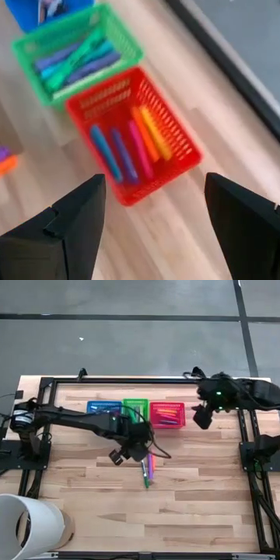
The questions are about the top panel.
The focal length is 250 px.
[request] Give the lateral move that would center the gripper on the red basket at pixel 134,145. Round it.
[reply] 1 centimeter left.
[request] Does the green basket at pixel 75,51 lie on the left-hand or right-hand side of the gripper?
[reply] Left.
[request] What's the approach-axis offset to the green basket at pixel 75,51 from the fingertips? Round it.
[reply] About 29 centimeters.
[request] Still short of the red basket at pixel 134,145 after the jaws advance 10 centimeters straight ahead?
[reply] Yes.
